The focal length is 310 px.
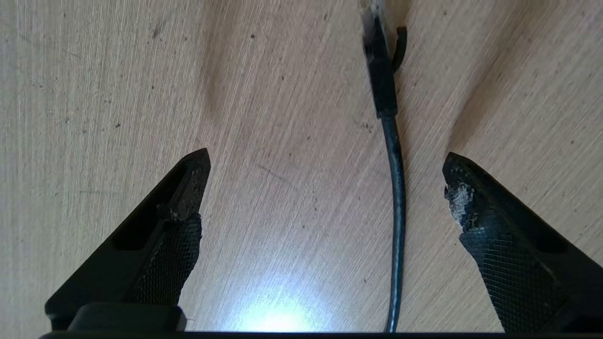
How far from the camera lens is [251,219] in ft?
0.478

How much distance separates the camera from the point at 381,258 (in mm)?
151

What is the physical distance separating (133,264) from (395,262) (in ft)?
0.392

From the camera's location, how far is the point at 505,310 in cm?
7.8

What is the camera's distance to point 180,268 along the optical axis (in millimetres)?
85

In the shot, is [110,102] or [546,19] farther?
[110,102]

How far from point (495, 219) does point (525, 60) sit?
0.066 metres

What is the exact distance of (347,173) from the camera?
5.20 inches

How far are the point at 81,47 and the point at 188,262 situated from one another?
94 millimetres

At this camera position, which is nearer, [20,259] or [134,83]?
[134,83]

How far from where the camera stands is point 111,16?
111mm

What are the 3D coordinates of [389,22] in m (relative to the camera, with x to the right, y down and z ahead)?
(0.030, -0.053, 0.106)

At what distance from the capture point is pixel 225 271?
16.2 centimetres

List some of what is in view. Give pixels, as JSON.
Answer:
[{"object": "ethernet cable", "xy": [395, 188]}]

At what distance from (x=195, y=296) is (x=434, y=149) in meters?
0.147

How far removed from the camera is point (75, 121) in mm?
130

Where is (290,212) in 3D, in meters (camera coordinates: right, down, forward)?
(-0.005, 0.018, 0.142)
